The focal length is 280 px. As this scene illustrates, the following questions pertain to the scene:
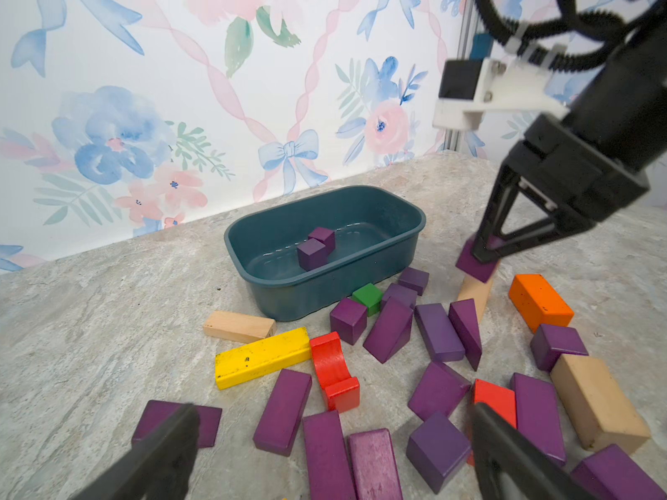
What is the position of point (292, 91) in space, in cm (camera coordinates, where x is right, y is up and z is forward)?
(-8.2, 29.7, 56.7)

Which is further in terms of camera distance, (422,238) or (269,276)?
(422,238)

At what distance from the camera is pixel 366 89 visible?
0.645 m

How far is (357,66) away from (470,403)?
62.6 cm

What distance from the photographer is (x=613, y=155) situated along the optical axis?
0.511 feet

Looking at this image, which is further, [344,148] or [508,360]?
[344,148]

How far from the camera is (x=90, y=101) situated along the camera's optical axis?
1.399ft

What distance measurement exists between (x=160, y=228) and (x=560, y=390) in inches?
24.65

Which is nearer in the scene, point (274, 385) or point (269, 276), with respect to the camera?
point (274, 385)

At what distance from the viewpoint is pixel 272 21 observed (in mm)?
503

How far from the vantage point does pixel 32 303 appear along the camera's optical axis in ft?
1.204

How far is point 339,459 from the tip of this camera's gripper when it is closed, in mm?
130

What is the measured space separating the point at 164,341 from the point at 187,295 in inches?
2.71

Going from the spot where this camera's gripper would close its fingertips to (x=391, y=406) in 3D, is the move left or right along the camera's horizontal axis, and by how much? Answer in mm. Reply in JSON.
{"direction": "right", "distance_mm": 48}

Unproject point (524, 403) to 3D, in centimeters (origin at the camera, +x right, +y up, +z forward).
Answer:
(15.0, -11.2, 21.7)

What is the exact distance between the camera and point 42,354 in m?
0.300

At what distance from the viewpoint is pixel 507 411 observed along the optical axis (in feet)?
0.699

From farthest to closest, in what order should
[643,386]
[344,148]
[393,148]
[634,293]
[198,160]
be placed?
[393,148] → [344,148] → [198,160] → [634,293] → [643,386]

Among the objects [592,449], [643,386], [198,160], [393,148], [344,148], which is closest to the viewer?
[592,449]

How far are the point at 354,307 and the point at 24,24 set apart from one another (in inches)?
21.24

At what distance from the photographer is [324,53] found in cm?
56.8

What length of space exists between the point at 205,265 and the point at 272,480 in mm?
290

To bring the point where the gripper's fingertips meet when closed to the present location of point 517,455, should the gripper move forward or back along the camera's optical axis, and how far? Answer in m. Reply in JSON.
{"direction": "back", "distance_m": 0.026}

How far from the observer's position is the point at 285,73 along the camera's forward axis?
1.793ft

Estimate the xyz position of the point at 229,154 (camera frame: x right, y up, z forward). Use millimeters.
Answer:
(-204, 175, 555)

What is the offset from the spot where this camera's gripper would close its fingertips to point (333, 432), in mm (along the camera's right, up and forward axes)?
(-1, -76, 113)

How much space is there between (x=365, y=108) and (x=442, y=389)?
0.605 m
